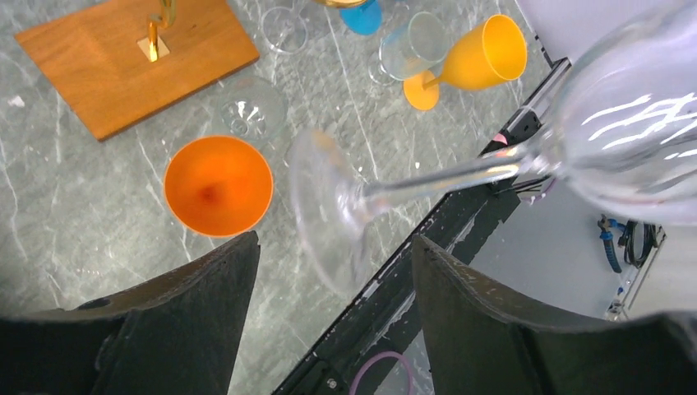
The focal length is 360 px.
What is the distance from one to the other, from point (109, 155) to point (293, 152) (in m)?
0.212

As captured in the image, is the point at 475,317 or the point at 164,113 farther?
the point at 164,113

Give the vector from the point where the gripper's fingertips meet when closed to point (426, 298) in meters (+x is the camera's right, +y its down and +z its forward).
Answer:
(0.032, 0.016, -0.030)

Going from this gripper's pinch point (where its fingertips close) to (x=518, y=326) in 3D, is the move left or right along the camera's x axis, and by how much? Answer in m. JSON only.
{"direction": "right", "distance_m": 0.034}

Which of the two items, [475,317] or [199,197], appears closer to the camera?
[475,317]

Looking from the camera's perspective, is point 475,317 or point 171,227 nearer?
point 475,317

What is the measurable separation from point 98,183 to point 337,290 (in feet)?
1.036

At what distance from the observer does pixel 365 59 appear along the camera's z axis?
545mm

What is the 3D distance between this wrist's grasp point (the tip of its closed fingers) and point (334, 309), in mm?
381

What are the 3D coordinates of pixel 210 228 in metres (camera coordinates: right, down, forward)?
(-0.115, 0.024, 0.299)

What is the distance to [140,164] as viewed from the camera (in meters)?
0.403

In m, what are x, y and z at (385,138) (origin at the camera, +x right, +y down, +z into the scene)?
(0.059, -0.095, 0.554)

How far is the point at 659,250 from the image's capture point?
0.897 m

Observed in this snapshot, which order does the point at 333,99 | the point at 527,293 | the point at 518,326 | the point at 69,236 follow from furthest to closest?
the point at 527,293, the point at 333,99, the point at 69,236, the point at 518,326

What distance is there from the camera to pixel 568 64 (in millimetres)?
781

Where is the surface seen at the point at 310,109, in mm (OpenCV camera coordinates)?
(-52, -128, 500)

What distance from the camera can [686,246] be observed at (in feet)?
2.840

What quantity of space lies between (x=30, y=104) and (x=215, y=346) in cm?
41.3

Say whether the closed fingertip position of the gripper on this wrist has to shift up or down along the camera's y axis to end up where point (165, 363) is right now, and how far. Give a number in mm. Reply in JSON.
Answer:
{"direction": "down", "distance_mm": 17}

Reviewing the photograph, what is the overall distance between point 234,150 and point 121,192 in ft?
0.592

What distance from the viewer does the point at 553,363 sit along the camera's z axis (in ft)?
0.166

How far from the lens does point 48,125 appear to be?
0.367 meters

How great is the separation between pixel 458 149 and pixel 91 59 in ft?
1.743

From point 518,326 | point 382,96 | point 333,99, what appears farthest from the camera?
point 382,96

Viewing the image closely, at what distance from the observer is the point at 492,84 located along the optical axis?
1.530 ft

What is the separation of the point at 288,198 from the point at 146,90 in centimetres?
20.7

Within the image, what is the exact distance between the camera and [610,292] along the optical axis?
2.665 feet
